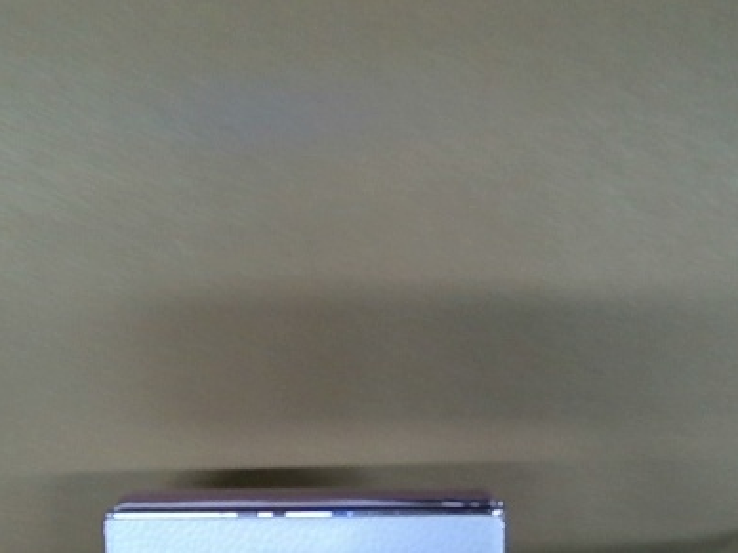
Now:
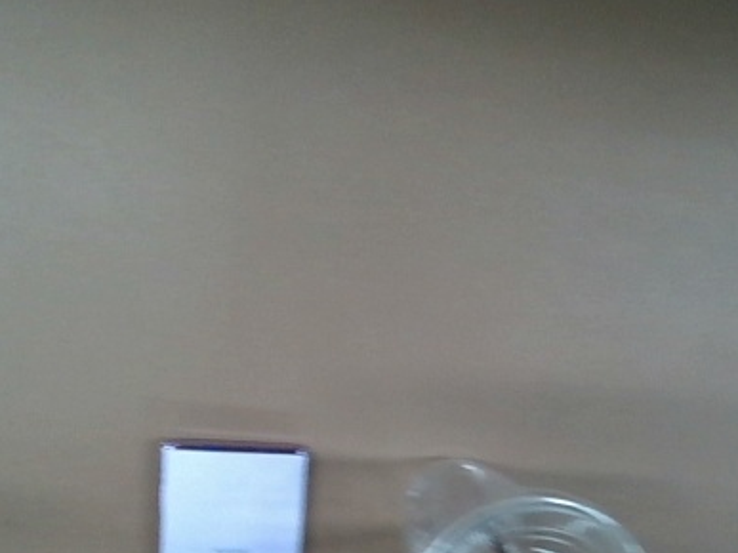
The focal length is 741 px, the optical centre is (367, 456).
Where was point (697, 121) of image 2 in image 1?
out of view
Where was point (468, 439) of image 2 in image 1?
out of view
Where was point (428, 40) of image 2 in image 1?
out of view
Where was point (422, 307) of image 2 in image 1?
out of view
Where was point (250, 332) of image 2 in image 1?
[413, 294]
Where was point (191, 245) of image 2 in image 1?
[270, 93]
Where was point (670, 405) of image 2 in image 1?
out of view
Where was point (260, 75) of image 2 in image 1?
out of view
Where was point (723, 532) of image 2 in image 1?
out of view
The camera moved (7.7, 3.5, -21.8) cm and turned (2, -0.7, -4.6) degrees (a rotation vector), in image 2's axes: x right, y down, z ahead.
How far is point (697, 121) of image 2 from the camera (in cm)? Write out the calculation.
Match in image 1: out of view, so can't triangulate
Depth: about 39.3 cm
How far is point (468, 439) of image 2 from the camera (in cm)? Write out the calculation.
Match in image 1: out of view, so can't triangulate
Depth: about 42.0 cm
